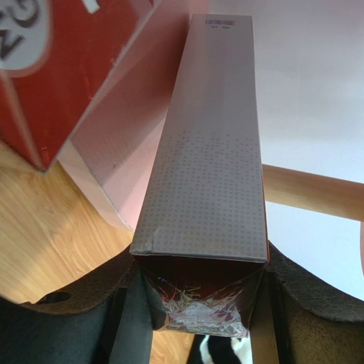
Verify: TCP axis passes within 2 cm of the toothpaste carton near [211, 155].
no
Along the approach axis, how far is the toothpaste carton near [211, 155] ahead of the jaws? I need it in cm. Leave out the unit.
0.9
